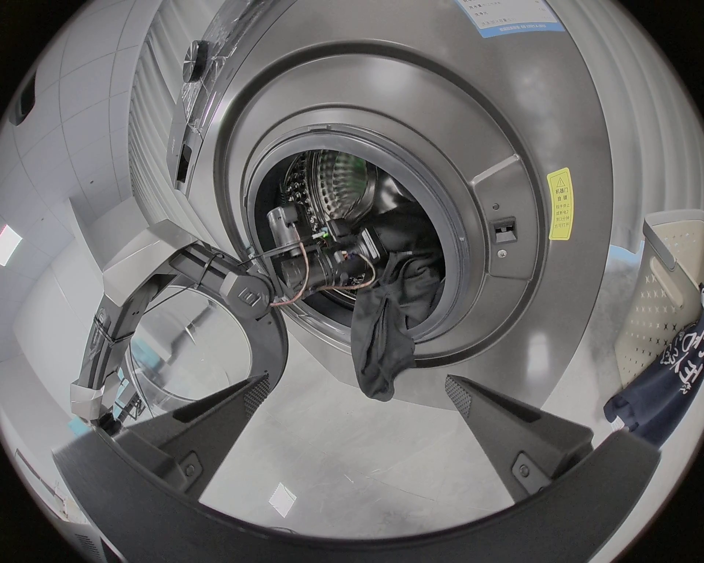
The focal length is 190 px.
Under 70 mm from the camera, the spot at (490, 265)? Write 1 for yes and 0 for no.
0
Checking: how far is the spot at (287, 439) from the spot at (329, 445)?
They're about 179 mm apart.
In terms of distance from the camera, does the spot at (225, 238) exceed the spot at (287, 439)? Write 1 for yes and 0 for no.
0
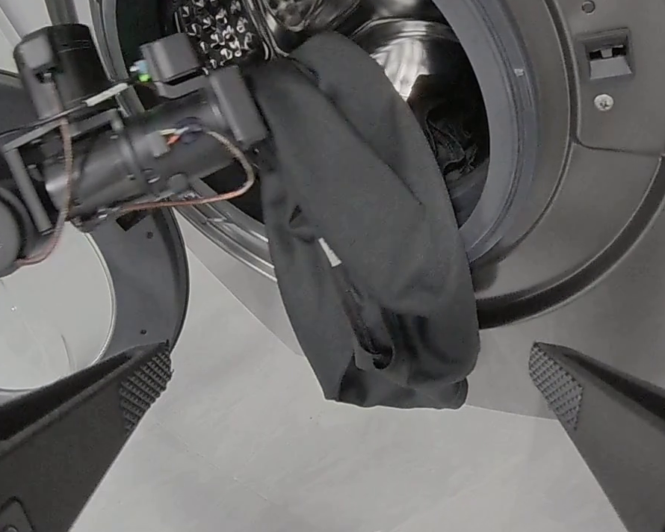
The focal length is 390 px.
Under 110 mm from the camera, the spot at (20, 172)? Write 1 for yes and 0 for no.
0
Checking: how far is the spot at (569, 463) from the spot at (565, 459)?
They're about 6 mm apart.
In terms of distance from the camera, does the spot at (565, 60) exceed the spot at (68, 68)? Write 1 for yes and 0 for no.
0
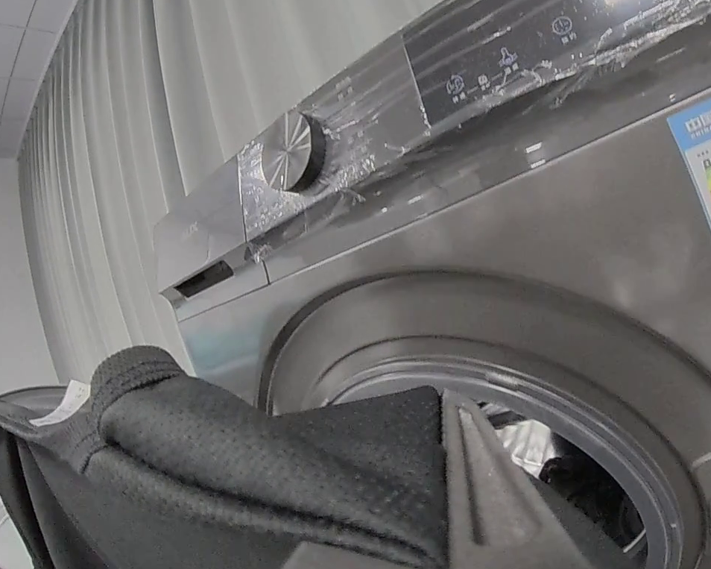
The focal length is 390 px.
Under 500 mm from the camera, the spot at (566, 398)? Write 1 for yes and 0 for no.
1
Checking: how far is the spot at (560, 258) from the spot at (275, 171)?
They're about 207 mm apart.
In terms of distance from the camera, does the spot at (275, 171) exceed the spot at (547, 79)? Write 1 for yes and 0 for no.
1
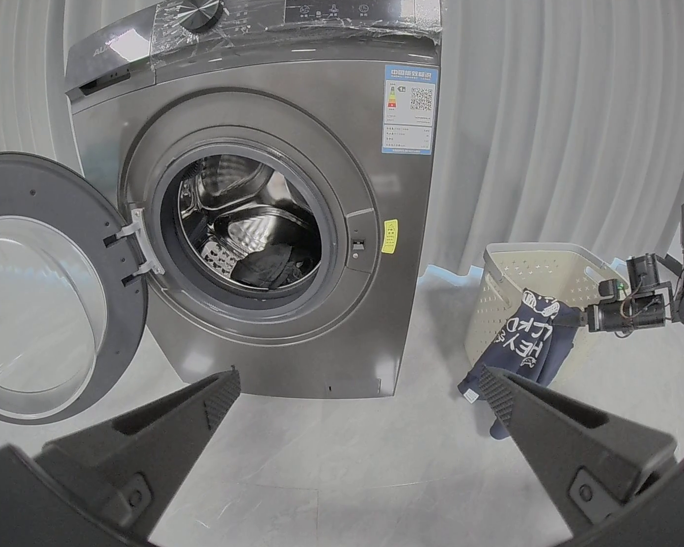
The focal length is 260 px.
Under 170 mm from the camera, the spot at (287, 57)? Write 1 for yes and 0 for no.
0
Checking: how far is the spot at (471, 289) from the spot at (143, 143)?
They're about 1146 mm apart.
In terms of distance from the camera, does the spot at (319, 59) exceed the spot at (143, 143)? Write 1 for yes and 0 for no.
0
